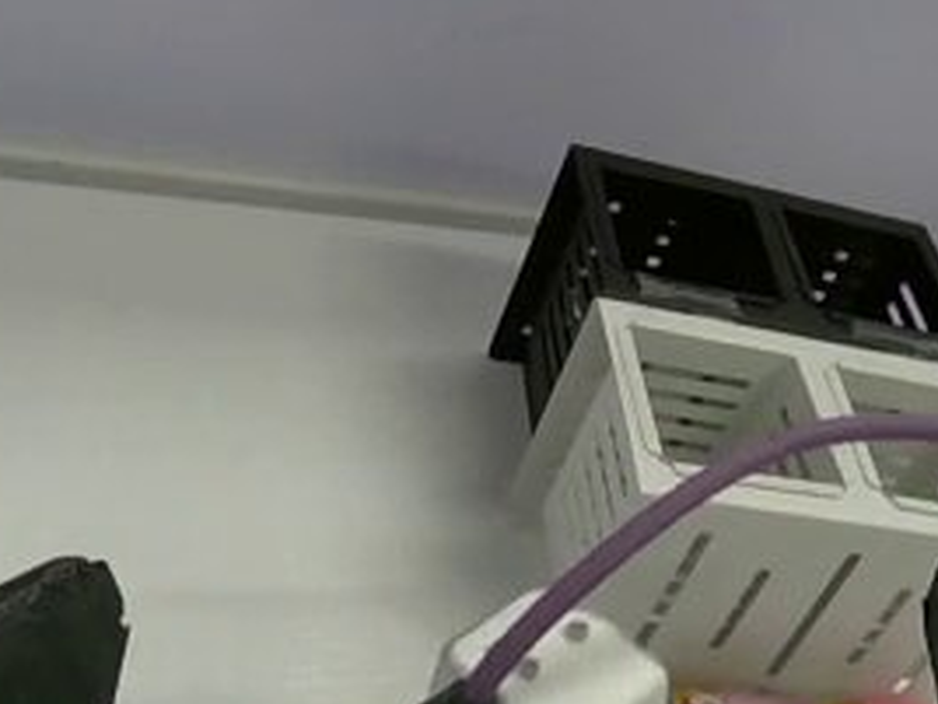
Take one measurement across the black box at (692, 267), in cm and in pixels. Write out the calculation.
Actual size ~ 20.1 cm
Opposite edges: (515, 288), (929, 240)
Size in the image = sqrt((929 - 515)**2 + (288 - 240)**2) = 417 px
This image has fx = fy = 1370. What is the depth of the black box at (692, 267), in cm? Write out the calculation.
Distance from the camera = focal length * actual size / size in the image = 1370 * 20.1 / 417 = 66.0 cm
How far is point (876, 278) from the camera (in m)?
0.673
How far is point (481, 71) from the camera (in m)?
0.760
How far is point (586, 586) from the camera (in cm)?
33.4
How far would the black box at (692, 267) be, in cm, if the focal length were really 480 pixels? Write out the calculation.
Distance from the camera = focal length * actual size / size in the image = 480 * 20.1 / 417 = 23.1 cm
